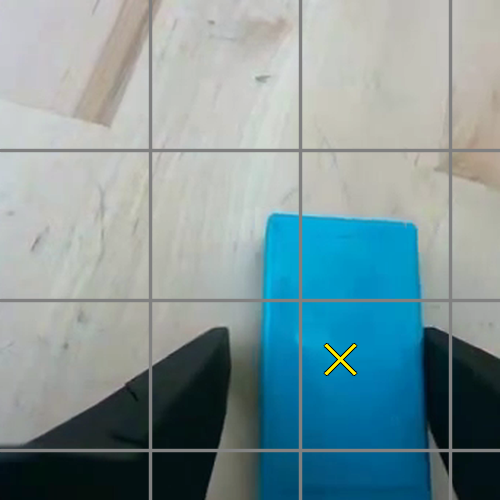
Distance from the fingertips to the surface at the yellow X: 1.5 cm.
